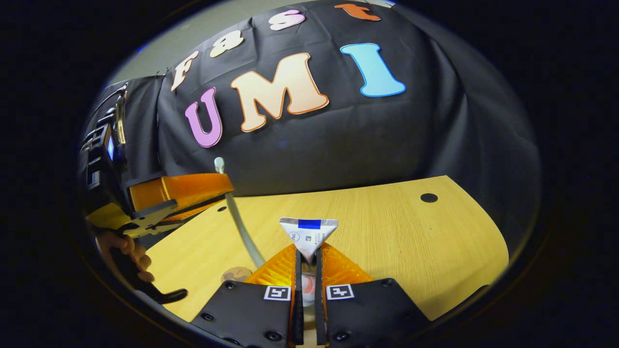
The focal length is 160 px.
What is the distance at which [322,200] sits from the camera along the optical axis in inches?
19.47

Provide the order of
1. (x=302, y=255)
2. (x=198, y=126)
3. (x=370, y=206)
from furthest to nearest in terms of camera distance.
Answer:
(x=198, y=126) > (x=370, y=206) > (x=302, y=255)

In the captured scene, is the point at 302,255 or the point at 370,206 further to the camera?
the point at 370,206

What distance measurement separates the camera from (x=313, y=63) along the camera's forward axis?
40.4cm

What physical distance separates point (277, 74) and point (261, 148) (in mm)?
341

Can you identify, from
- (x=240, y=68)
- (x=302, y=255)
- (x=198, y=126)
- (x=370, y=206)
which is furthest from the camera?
(x=198, y=126)

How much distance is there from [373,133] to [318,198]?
0.308 metres

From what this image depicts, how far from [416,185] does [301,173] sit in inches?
16.18

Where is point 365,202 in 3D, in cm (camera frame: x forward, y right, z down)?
(41.4, 15.9, 7.7)

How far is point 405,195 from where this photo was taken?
0.380m

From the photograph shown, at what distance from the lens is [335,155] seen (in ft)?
1.714

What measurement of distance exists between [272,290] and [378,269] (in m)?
0.219

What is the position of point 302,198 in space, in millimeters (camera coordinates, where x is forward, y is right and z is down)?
(546, -23, 80)

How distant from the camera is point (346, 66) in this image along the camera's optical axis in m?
0.387

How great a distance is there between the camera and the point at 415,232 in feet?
0.798

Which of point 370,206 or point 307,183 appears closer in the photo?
point 370,206

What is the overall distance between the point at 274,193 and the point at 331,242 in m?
0.398

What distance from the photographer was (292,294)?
61 millimetres

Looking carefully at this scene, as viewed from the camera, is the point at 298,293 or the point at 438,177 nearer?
the point at 298,293

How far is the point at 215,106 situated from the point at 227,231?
586 mm

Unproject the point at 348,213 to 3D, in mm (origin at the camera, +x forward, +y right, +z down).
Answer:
(387, 101, 104)

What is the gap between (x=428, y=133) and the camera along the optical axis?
41.0 cm

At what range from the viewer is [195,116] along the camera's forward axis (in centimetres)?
54.9
